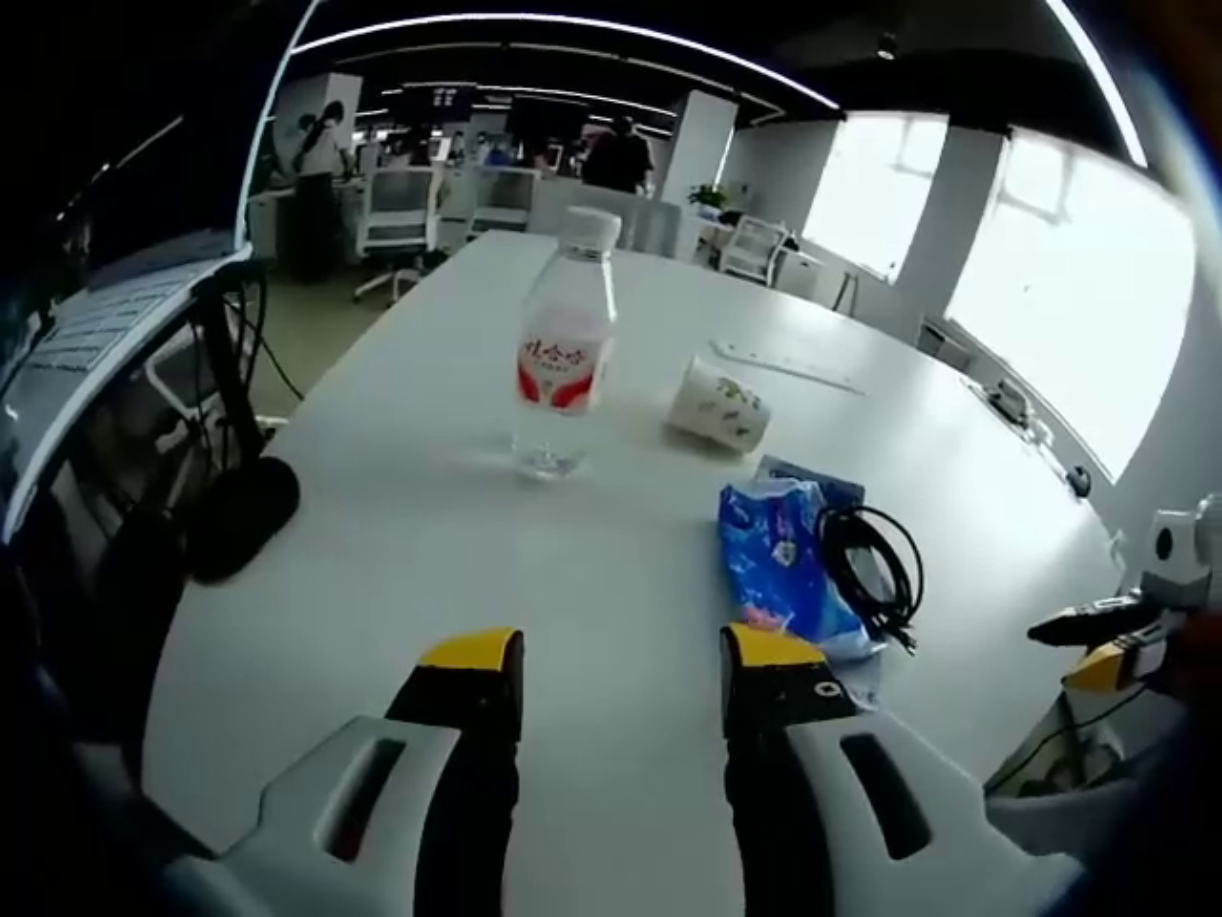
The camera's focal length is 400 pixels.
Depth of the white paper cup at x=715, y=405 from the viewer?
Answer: Close to 31.6 cm.
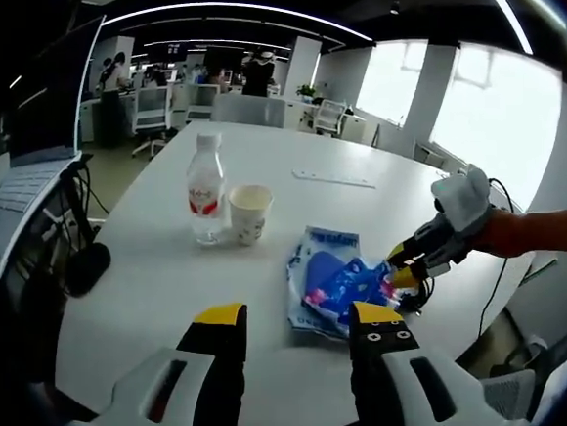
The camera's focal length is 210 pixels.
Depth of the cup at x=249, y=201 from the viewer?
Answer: Close to 32.1 cm.
